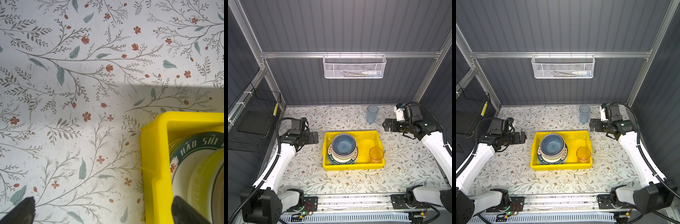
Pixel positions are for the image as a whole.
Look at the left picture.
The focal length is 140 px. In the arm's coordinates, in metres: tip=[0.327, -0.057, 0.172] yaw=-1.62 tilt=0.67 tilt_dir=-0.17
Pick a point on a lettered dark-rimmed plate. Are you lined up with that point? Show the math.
Lettered dark-rimmed plate: at (204, 142)
Spot straight below the gripper: (90, 174)
Error right in the picture ≈ 0.191 m
Error up in the picture ≈ 0.050 m
Picture right, in the arm's axes = (cos(yaw), sin(yaw)) = (cos(-1.62), sin(-1.62)) = (-0.049, -0.999)
Picture up, in the arm's axes = (-sin(yaw), cos(yaw)) = (0.999, -0.049)
Move = error right × picture right + error up × picture up = 0.191 × (-0.049, -0.999) + 0.050 × (0.999, -0.049) = (0.041, -0.193) m
New position = tip + move = (0.327, -0.057) + (0.041, -0.193) = (0.368, -0.250) m
Length of the move = √(0.041² + (-0.193)²) = 0.197 m
Lined up (within 0.02 m)? 0.197 ≥ 0.02, so no
